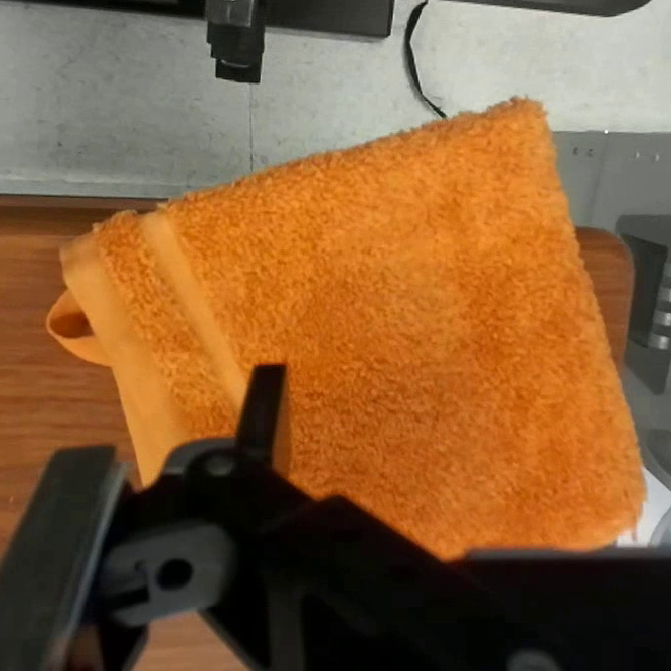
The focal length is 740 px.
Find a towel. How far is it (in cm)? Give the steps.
Position in the image: (375, 267)
Edges: (133, 441), (599, 311)
Apparent size = √((599 − 133)² + (441 − 311)²) = 484 px
True size ≈ 17.3 cm
Depth = focal length × true size / apparent size = 740 × 17.3 / 484 = 26.5 cm
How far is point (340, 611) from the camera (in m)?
0.084
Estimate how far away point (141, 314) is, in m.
0.250
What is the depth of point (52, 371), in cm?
28.4
